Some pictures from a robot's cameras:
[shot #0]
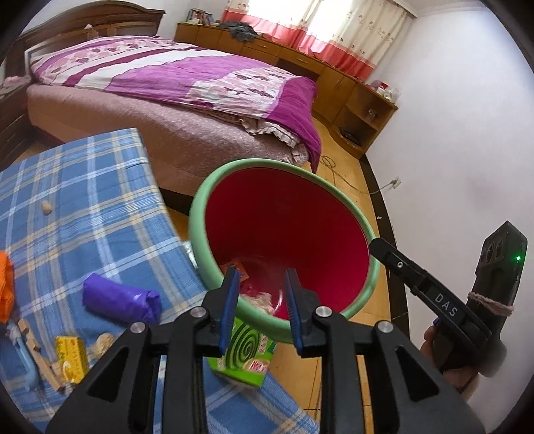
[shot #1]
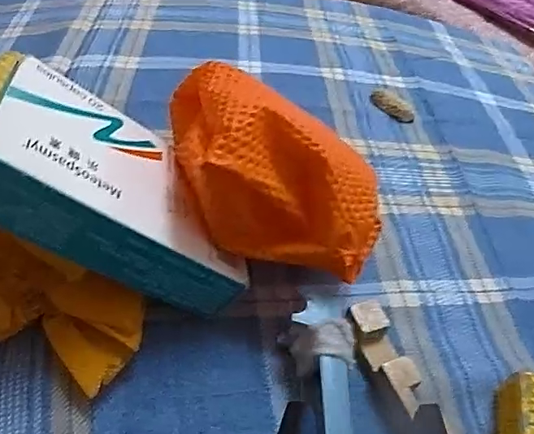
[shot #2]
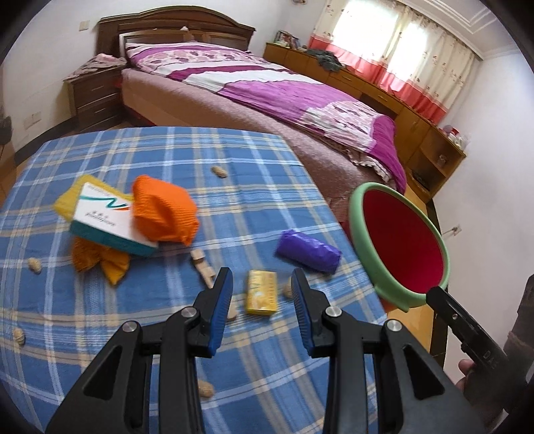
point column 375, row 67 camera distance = 206cm
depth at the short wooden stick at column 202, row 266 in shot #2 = 19cm
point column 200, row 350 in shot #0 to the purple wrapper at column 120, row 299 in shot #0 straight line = 11cm
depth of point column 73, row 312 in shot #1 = 14cm
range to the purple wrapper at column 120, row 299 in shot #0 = 12cm
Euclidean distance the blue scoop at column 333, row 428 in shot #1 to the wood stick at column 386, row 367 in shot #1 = 3cm
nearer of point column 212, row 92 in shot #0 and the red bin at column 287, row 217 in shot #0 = The red bin at column 287, row 217 in shot #0
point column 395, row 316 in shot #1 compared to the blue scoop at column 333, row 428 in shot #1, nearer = The blue scoop at column 333, row 428 in shot #1
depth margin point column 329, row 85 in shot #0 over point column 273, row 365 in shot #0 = 156cm
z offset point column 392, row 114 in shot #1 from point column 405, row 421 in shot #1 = 12cm
